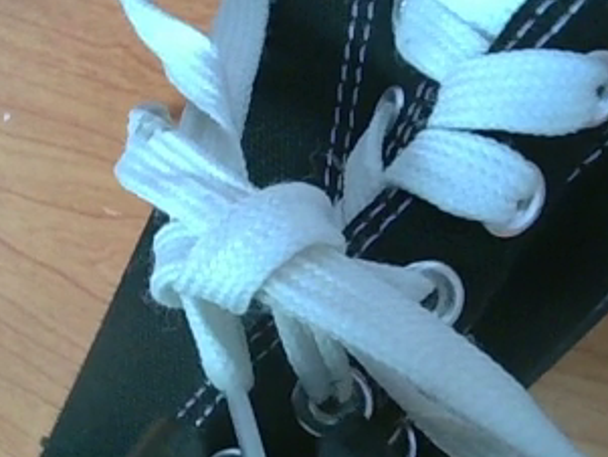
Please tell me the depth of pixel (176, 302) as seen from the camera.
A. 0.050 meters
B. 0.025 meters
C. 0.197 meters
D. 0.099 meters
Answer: D
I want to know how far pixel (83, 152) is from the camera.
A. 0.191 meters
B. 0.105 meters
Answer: A
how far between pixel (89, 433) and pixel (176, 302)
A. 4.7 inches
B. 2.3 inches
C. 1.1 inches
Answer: B
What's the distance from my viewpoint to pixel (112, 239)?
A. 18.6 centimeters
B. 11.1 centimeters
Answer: A
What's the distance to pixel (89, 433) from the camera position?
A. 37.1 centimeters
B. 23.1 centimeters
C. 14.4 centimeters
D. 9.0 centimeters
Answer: C
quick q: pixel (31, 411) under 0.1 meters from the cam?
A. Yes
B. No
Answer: B
